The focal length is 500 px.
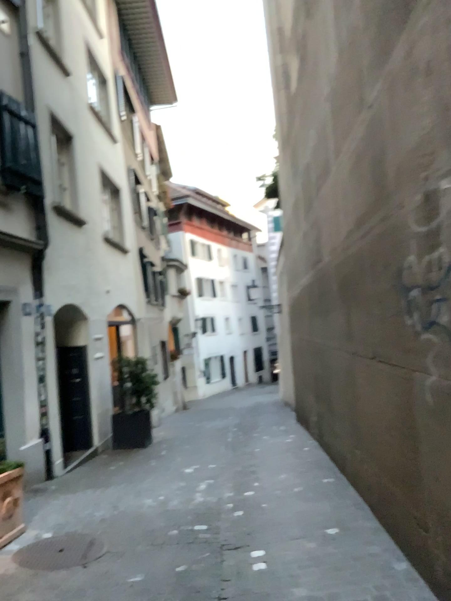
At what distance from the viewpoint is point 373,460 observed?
12.5ft

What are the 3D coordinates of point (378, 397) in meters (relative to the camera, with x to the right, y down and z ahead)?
(1.08, 0.72, 3.55)

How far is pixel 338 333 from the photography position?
4941 mm

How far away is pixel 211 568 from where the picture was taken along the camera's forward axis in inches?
130

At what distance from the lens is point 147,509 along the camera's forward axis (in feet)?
15.5

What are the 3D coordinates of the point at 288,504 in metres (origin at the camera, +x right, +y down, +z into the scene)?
(0.57, 1.87, 4.47)

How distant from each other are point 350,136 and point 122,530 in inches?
145

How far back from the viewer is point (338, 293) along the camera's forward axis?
480cm

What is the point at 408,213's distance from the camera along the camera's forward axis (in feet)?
8.46

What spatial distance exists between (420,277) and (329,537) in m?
2.17

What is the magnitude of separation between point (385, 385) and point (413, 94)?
1820 millimetres

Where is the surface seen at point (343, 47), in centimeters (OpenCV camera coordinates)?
(93, -193, 395)

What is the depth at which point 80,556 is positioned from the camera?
145 inches

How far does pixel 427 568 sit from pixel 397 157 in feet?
7.30

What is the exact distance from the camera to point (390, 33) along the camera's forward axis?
273cm

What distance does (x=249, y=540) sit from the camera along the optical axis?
3.74 meters
